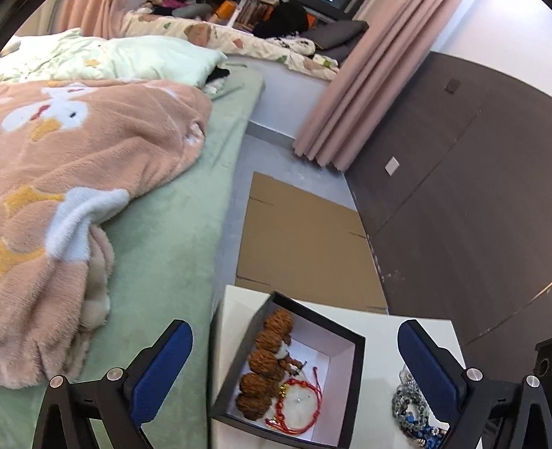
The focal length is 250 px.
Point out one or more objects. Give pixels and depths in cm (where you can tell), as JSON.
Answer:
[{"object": "green sheet", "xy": [172, 252], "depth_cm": 26.1}, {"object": "white table", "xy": [387, 327], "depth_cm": 30.8}, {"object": "brown bead bracelet", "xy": [266, 365]}, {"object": "red cord bracelet", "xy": [298, 407]}, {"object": "pink blanket", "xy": [53, 172]}, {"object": "dark wall panel", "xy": [471, 192], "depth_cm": 72.6}]

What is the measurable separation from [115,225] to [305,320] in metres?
0.24

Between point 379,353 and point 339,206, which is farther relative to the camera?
point 339,206

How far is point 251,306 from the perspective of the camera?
0.25 meters

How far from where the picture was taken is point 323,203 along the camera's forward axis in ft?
4.51

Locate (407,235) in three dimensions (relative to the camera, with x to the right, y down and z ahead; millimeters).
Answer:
(602, 38, 1010)

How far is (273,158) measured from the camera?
4.979 feet

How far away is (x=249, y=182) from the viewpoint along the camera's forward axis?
1.22 metres

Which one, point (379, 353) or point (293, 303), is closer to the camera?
point (293, 303)

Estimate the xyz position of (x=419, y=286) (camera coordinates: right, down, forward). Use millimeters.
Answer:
(581, 242, 854)

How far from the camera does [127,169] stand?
26.2 centimetres

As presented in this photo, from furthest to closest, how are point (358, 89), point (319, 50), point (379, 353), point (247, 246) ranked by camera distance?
point (319, 50) > point (358, 89) > point (247, 246) > point (379, 353)

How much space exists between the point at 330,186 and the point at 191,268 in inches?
55.75

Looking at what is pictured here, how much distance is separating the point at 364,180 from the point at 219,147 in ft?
4.08

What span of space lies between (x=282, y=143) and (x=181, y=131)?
135.8 centimetres

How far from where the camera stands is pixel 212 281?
26.5cm

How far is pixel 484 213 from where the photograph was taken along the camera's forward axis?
0.65 metres

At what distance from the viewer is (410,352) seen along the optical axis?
0.271 feet
